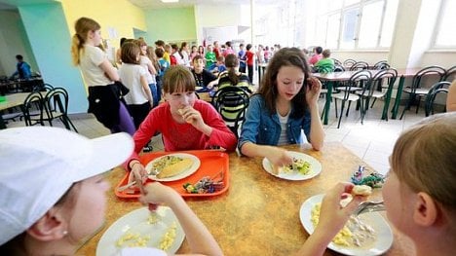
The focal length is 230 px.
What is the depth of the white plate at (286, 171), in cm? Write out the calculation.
Edges: (262, 165), (321, 165)
Real size ≈ 27.3 cm
Apparent size = 321 - 262 = 59 px
Distance from the camera = focal length * real size / apparent size = 230 * 27.3 / 59 = 106.4 cm
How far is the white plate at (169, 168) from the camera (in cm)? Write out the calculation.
Edges: (147, 173), (200, 160)
Real size ≈ 26.5 cm
Apparent size = sqrt((200 - 147)^2 + (173 - 160)^2) = 55 px
Distance from the camera = focal length * real size / apparent size = 230 * 26.5 / 55 = 110.8 cm
